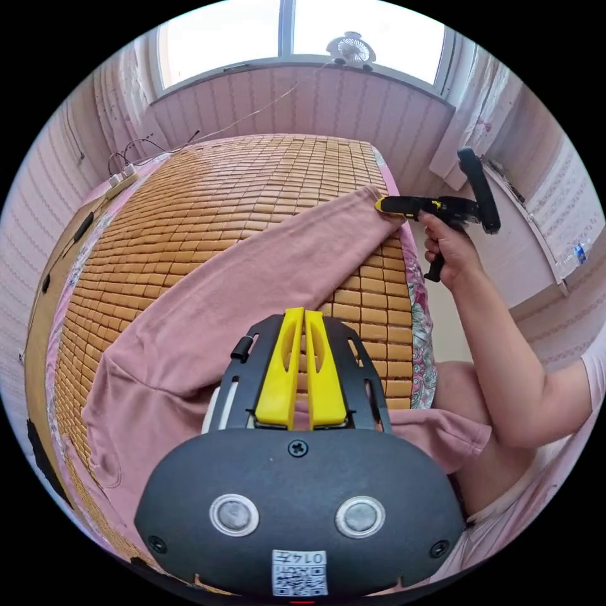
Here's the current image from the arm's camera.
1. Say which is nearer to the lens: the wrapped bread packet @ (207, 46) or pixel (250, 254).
not in frame
2. How far does the camera sit from pixel (346, 175)? Give it in cm. A rough figure will do.
39 cm
3. Point to the bamboo mat, then give the depth in cm.
(209, 202), 34 cm
4. Give the depth of the pink long sleeve @ (209, 327) relative to the camera. Give it in cm. A rough figure will do.
21 cm
